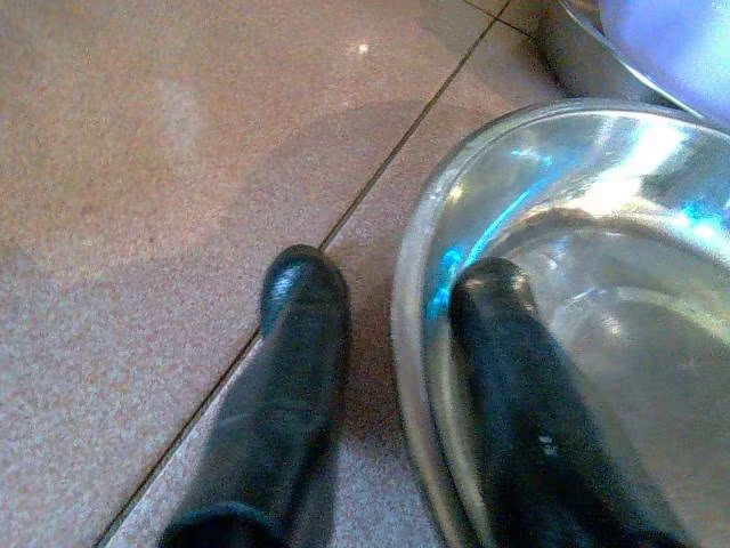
* **further back: pixel x=54, y=42 or pixel x=275, y=312:** pixel x=54, y=42
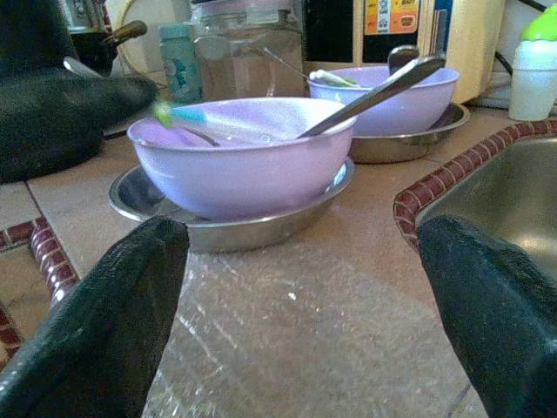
* **further back: pixel x=424, y=143 or pixel x=182, y=88:** pixel x=182, y=88
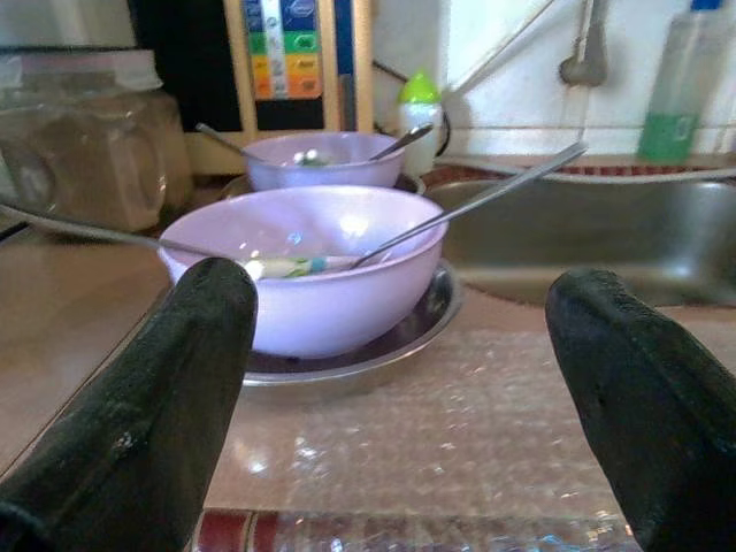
* **further back: pixel x=339, y=281 or pixel x=147, y=400:** pixel x=339, y=281
